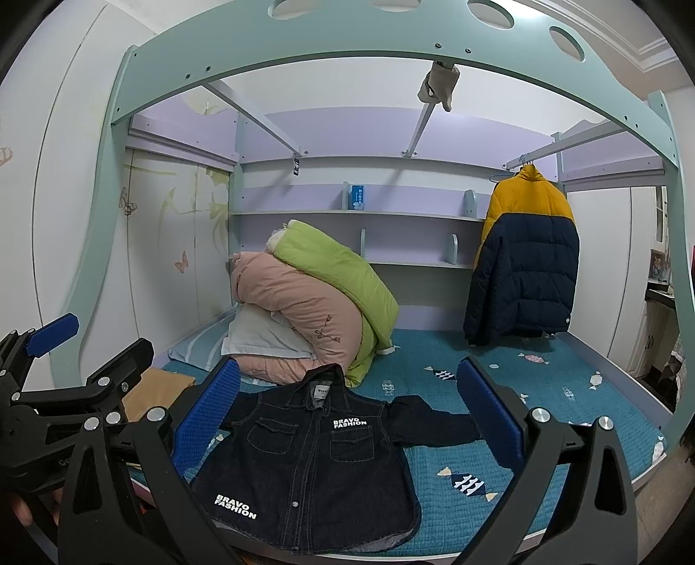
How far away from the viewer does the point at <121, 234> sit? (in metres) Return JSON. Answer: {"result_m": 0.659}
Estimate the distance from the camera to the point at <539, 242>. (in metres) Return JSON. Answer: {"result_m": 0.937}
What depth would a depth sensor at the camera report for the point at <468, 240>? (in metres) Return JSON. Answer: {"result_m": 1.247}
